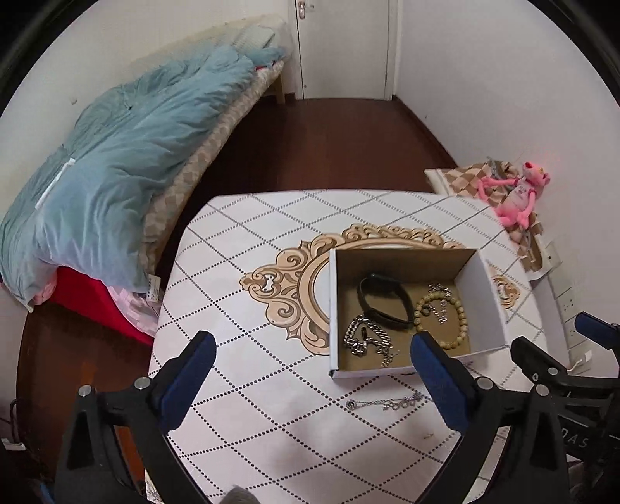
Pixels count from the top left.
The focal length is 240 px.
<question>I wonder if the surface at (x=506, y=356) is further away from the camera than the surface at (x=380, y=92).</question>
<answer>No</answer>
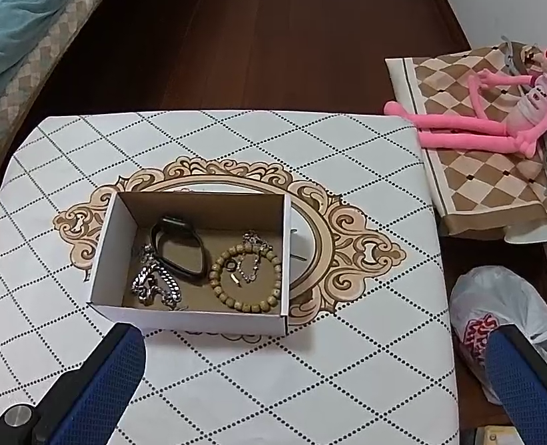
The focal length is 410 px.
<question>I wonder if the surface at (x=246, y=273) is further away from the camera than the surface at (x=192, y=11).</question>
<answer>No</answer>
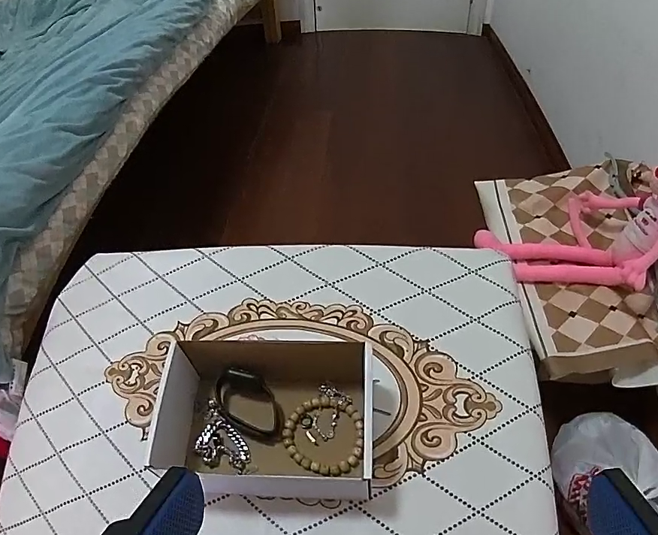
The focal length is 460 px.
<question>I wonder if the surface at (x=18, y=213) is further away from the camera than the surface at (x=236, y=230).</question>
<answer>No</answer>
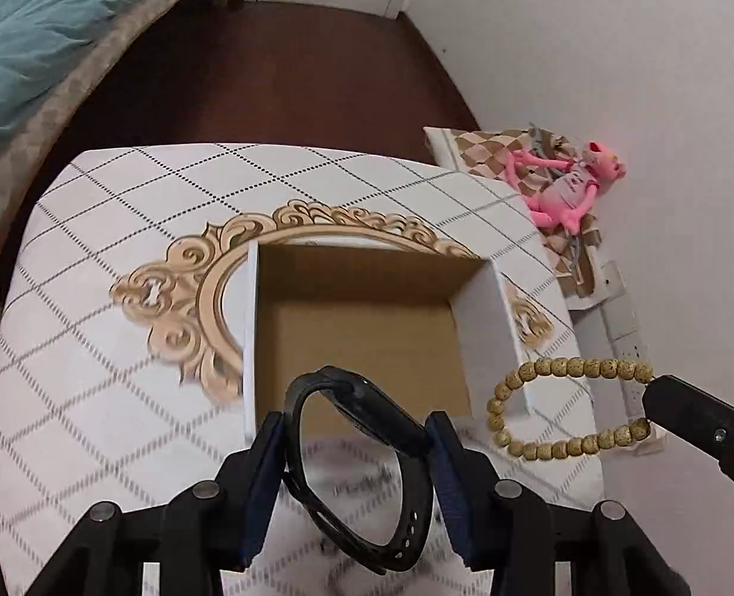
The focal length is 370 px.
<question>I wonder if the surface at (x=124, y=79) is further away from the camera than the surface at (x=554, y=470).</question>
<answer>Yes</answer>
